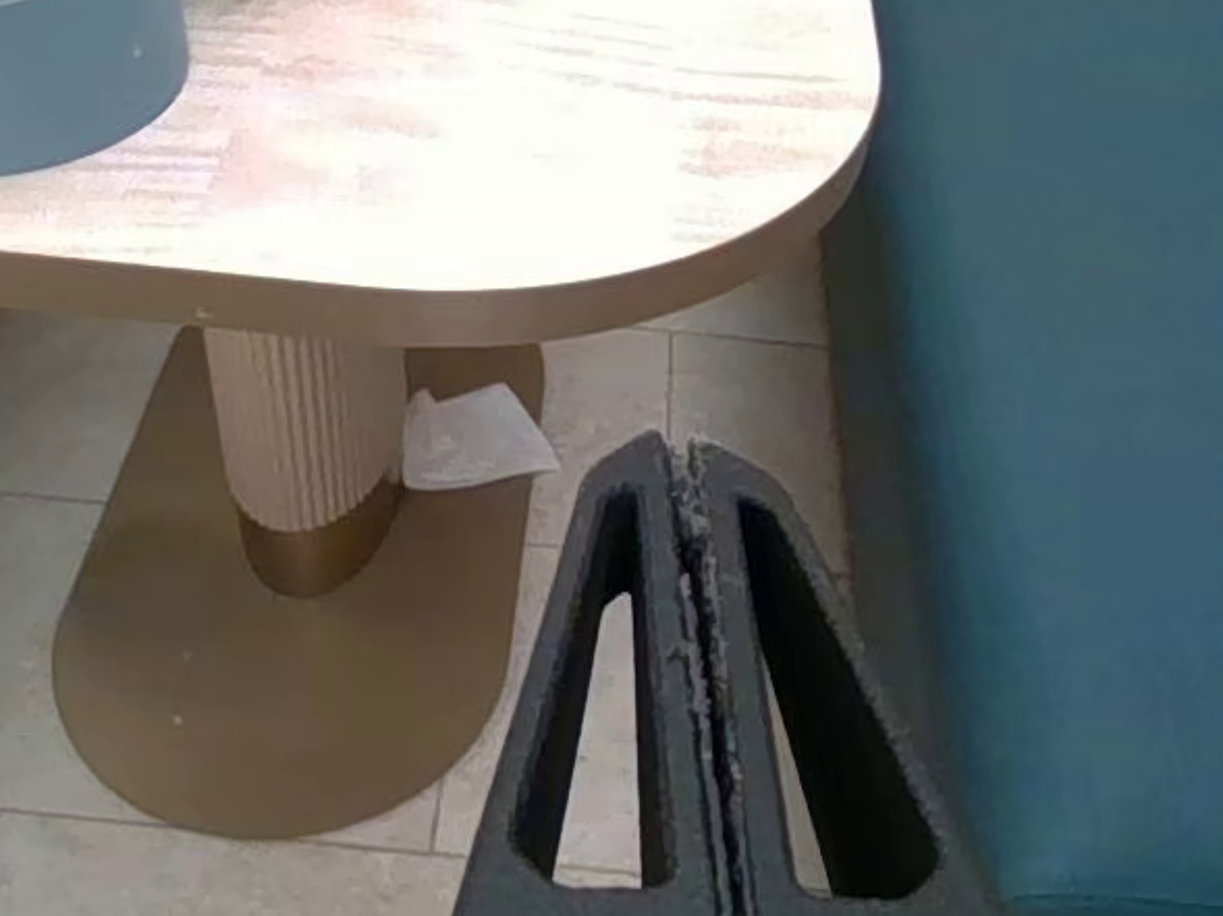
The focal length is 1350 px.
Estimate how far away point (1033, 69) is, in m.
1.008
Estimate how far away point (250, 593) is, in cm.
116.6
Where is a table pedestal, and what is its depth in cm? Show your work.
Pixel: (266, 709)
Edges: (88, 556), (514, 607)
Span in pixels = √((514 − 88)² + (607 − 556)²) = 429 px
Physical span ≈ 37.9 cm
Depth = focal length × physical span ÷ span in pixels = 1350 × 37.9 ÷ 429 = 119.3 cm
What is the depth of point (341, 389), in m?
1.016
